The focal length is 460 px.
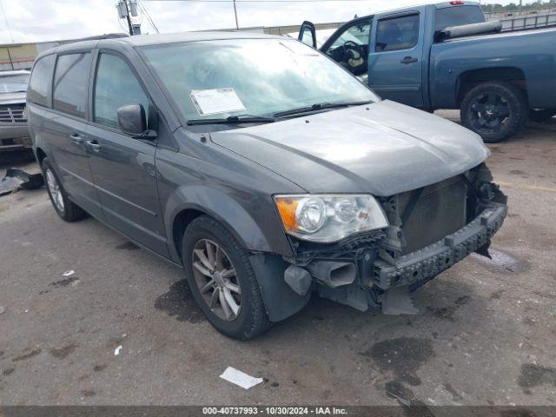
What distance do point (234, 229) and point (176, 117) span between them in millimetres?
877

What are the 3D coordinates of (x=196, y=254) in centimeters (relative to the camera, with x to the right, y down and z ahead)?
(-52, 29, 292)

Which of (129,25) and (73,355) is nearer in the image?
(73,355)

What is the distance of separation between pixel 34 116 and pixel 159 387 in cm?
369

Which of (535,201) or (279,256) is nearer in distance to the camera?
(279,256)

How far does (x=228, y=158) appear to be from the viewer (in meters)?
2.52

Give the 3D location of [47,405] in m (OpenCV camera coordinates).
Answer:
(-1.24, 1.06, 2.47)

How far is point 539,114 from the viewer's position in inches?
286

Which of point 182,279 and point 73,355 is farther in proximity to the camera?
point 182,279

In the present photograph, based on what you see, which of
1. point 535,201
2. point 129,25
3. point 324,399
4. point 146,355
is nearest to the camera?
point 324,399

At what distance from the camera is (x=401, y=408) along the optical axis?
2.26m

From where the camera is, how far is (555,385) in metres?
2.33

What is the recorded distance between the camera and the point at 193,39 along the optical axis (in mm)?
3459

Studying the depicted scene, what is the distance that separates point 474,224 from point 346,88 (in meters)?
1.57

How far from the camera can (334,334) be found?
286 centimetres

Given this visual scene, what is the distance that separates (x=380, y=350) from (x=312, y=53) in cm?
253

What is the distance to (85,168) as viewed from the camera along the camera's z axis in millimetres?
3973

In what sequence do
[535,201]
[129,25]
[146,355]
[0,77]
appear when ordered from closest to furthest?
[146,355] → [535,201] → [0,77] → [129,25]

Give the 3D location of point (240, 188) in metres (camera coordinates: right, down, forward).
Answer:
(-0.20, -0.10, 2.41)

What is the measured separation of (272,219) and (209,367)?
39.7 inches

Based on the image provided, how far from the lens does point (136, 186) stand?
3.23m

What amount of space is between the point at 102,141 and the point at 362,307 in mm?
2342

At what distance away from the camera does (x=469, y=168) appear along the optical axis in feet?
8.77
